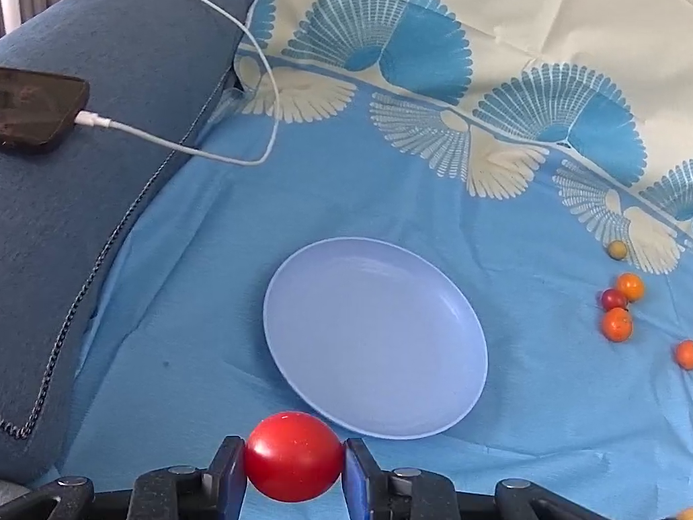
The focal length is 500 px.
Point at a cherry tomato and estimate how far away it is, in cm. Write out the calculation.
Pixel: (294, 456)
Edge pixels: (259, 424), (325, 491)
Size in the image = √((325 − 259)² + (491 − 424)²) = 94 px
Real size ≈ 2.6 cm
Distance from the camera = focal length × real size / size in the image = 500 × 2.6 / 94 = 13.8 cm
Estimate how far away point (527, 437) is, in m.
0.395
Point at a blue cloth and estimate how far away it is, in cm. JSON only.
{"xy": [637, 438], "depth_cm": 40.7}
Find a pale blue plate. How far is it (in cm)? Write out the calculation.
Pixel: (372, 335)
Edge pixels: (273, 276), (477, 399)
Size in the image = √((477 − 273)² + (399 − 276)²) = 238 px
Real size ≈ 19.5 cm
Distance from the camera = focal length × real size / size in the image = 500 × 19.5 / 238 = 41.0 cm
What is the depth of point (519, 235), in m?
0.546
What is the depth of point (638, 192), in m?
0.599
